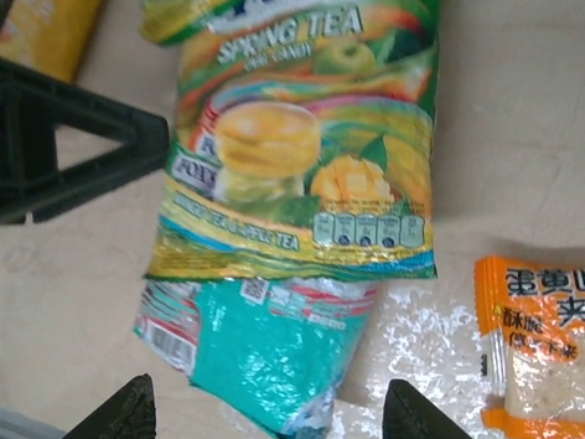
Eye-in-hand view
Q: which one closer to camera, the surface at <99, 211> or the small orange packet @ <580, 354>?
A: The small orange packet @ <580, 354>
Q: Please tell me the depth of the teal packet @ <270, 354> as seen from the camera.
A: ~22.1 cm
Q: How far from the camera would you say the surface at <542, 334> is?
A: ~18.5 cm
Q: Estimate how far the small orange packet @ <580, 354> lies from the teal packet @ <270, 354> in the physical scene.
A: ~12.3 cm
